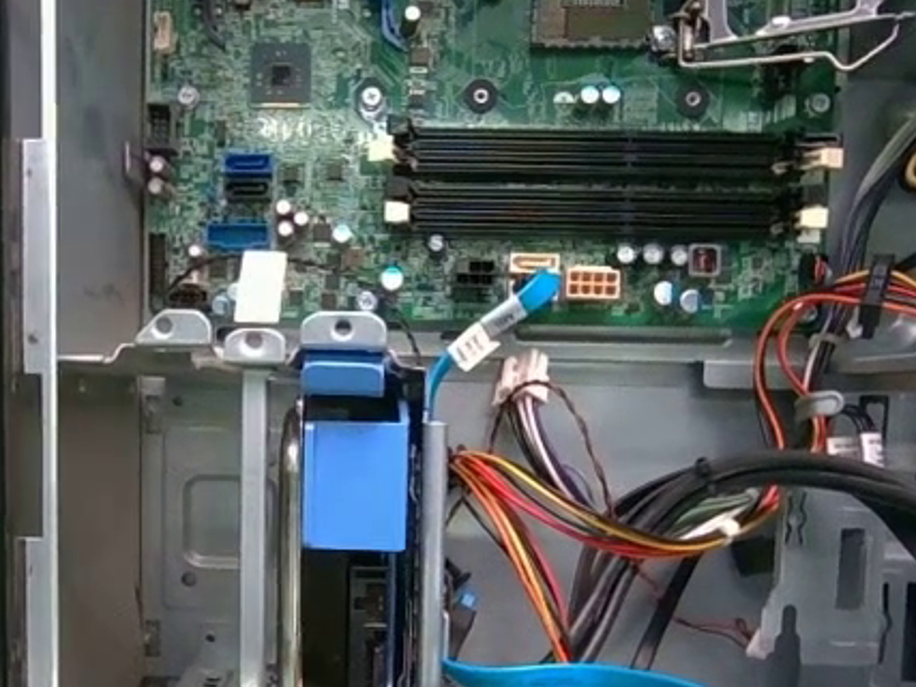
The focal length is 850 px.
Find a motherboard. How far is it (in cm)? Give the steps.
Pixel: (438, 114)
Edge pixels: (144, 133), (829, 133)
Span in the image = 829 - 144 = 685 px
True span ≈ 24.3 cm
Depth = focal length × true span / span in the image = 850 × 24.3 / 685 = 30.2 cm
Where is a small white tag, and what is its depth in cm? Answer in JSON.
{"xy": [262, 265], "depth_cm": 25.5}
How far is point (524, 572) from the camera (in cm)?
26.0
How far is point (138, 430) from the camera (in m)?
0.323
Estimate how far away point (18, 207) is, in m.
0.160
